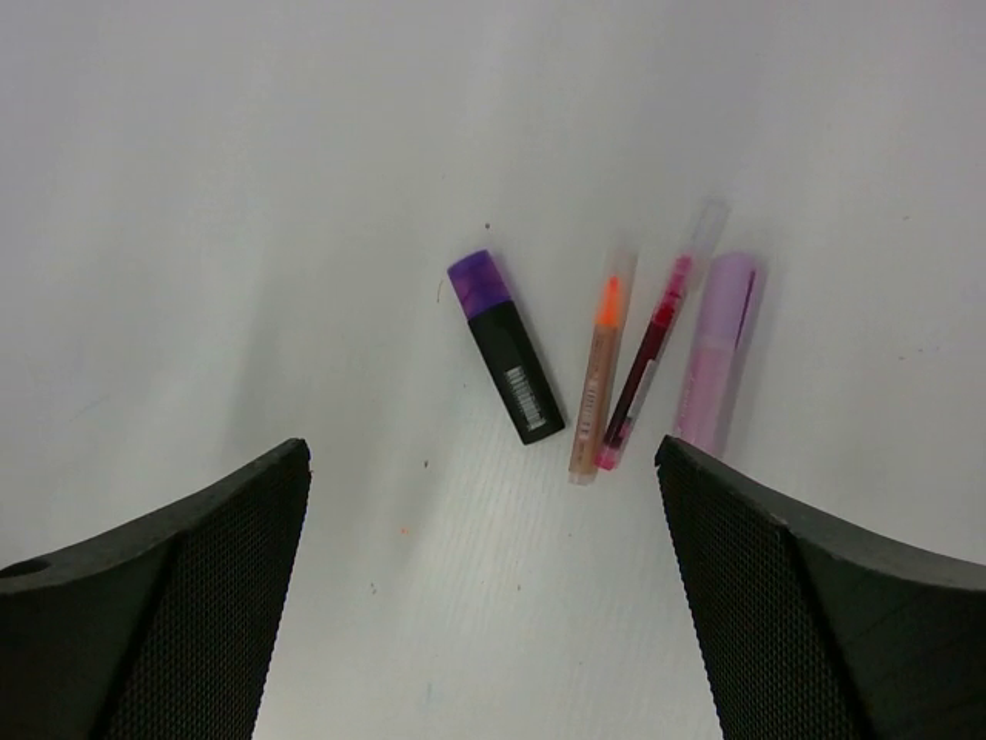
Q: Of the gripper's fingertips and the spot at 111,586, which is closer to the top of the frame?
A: The gripper's fingertips
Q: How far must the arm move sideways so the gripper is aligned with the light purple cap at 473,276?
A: 0.6 centimetres to the left
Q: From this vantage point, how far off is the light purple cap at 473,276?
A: Approximately 32.2 centimetres
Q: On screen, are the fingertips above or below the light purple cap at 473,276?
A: Below
